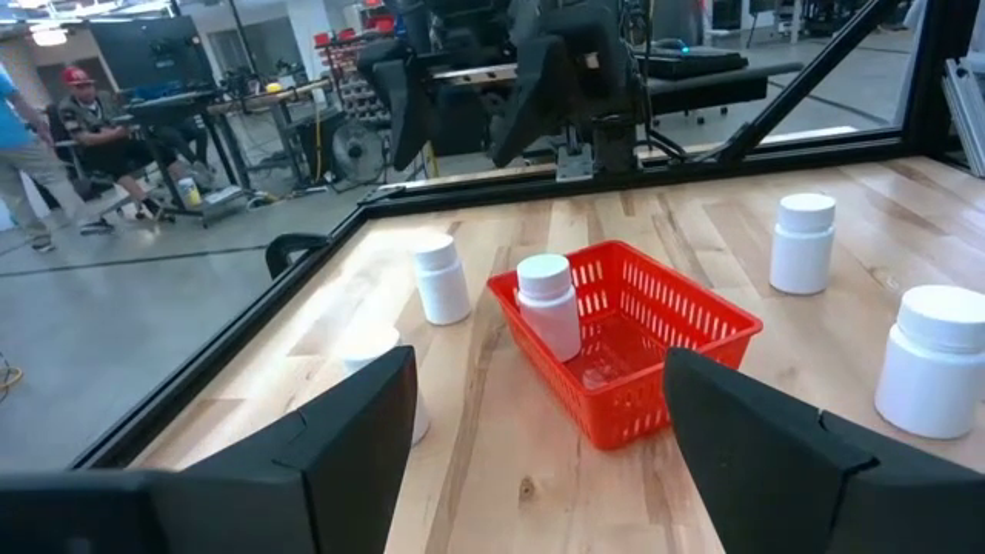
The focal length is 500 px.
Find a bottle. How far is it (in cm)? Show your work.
Location: (545, 297)
Endpoints: (521, 313), (576, 304)
Apparent span = sqrt((576 - 521)^2 + (313 - 304)^2) = 56 px
True span ≈ 3.7 cm
Distance = focal length * true span / apparent span = 500 * 3.7 / 56 = 33.0 cm
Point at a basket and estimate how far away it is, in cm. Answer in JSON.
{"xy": [648, 310], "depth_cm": 36.1}
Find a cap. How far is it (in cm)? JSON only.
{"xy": [942, 308], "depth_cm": 23.2}
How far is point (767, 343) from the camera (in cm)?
33.9
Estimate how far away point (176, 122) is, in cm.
362.1
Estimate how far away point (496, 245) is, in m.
0.571
